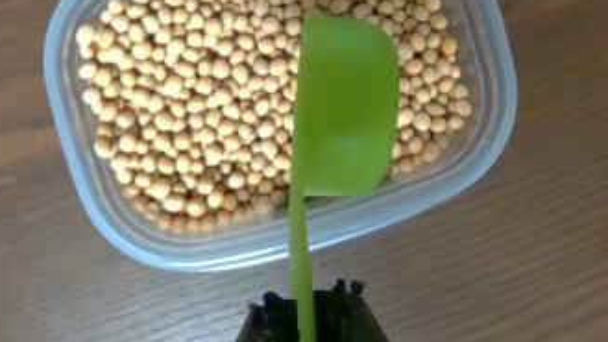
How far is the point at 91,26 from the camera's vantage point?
210 mm

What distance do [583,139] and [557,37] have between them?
50 millimetres

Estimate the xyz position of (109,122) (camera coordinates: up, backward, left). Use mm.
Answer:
(18, -216, 71)

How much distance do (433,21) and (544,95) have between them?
0.286 feet

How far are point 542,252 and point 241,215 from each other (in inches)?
5.99

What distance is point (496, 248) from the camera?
11.37 inches

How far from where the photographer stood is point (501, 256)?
11.38 inches

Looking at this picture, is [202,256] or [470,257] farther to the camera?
[470,257]

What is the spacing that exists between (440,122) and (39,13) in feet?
0.622

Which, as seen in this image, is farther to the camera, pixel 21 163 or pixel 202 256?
pixel 21 163

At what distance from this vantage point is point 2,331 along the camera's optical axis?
284mm

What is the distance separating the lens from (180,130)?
22.4cm

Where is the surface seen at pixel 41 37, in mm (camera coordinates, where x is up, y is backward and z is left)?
(62, -275, 123)

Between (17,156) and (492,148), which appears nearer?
(492,148)

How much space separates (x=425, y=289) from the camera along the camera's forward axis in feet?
0.948

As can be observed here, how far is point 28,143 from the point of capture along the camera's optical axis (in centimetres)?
27.8

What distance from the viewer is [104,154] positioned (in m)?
0.213

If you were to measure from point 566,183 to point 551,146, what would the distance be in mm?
19

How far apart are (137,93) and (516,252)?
189mm

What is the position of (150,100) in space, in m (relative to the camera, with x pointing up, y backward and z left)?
(0.026, -0.219, 0.057)

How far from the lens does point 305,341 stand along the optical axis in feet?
0.273
